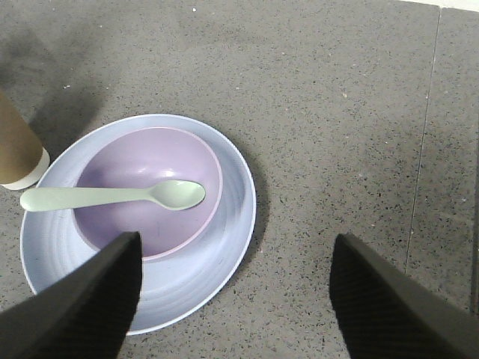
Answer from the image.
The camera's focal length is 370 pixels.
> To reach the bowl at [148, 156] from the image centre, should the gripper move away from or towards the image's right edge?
away from
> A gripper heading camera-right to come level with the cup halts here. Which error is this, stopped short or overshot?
overshot
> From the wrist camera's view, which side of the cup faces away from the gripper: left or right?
left
